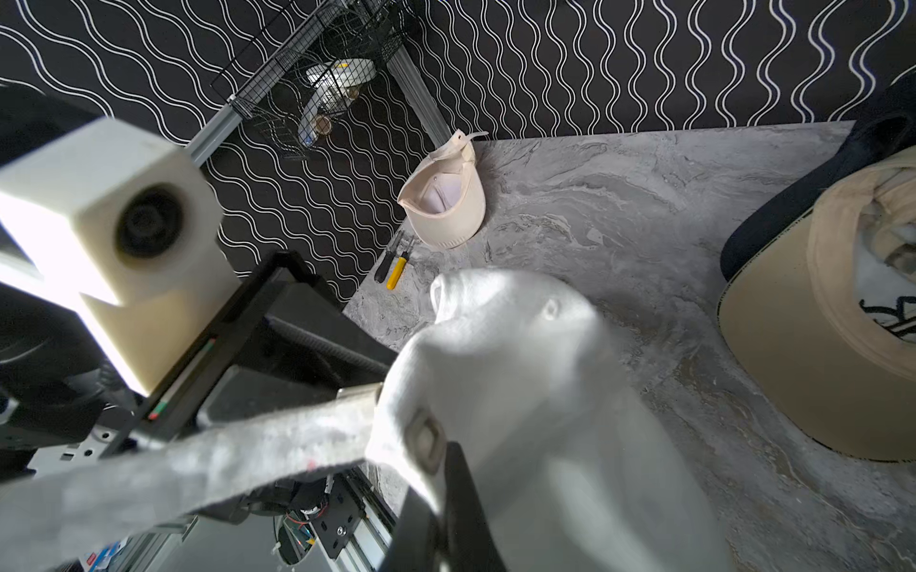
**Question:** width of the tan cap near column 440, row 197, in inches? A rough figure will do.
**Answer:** ~7 inches

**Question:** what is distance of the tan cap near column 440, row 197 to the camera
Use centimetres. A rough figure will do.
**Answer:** ~77 centimetres

